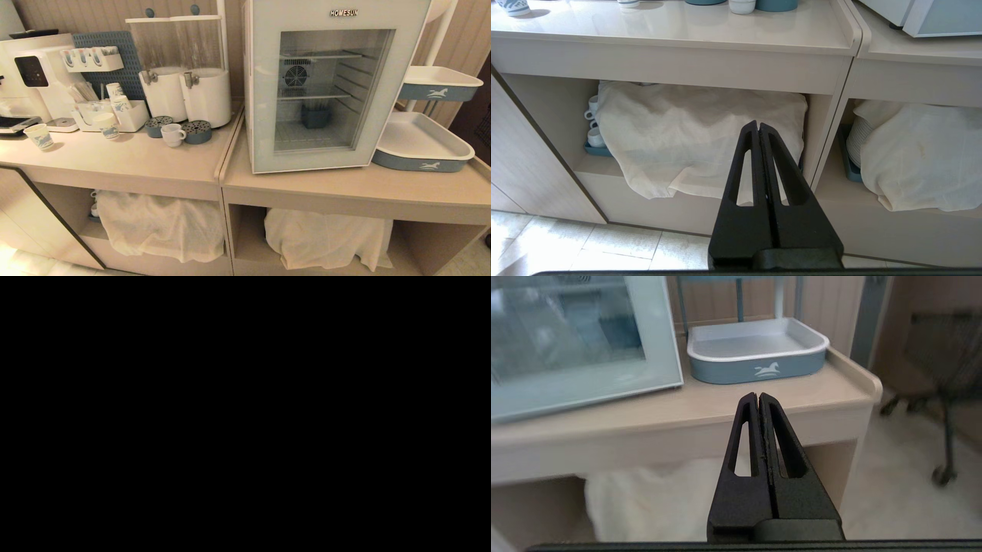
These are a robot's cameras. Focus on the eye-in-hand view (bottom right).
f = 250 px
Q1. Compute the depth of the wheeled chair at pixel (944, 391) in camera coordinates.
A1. 142.9 cm

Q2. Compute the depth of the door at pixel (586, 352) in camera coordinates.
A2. 44.6 cm

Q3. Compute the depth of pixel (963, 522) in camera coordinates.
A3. 122.3 cm

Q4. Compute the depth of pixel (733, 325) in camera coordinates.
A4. 79.3 cm

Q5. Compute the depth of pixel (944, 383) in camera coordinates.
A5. 145.4 cm

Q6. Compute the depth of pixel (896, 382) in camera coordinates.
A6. 208.3 cm

